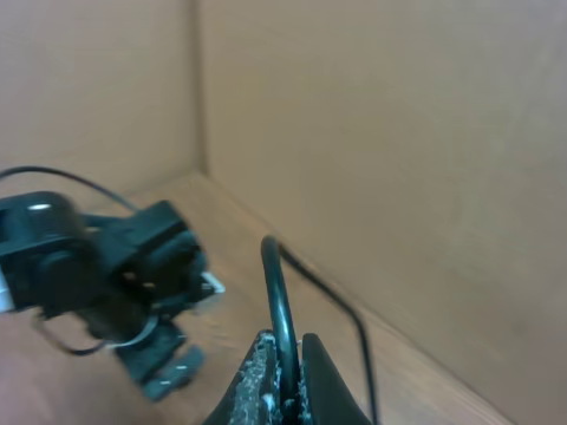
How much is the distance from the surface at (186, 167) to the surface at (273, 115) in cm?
43.3
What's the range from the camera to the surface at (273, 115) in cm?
77.3
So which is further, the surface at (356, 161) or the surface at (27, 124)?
surface at (27, 124)
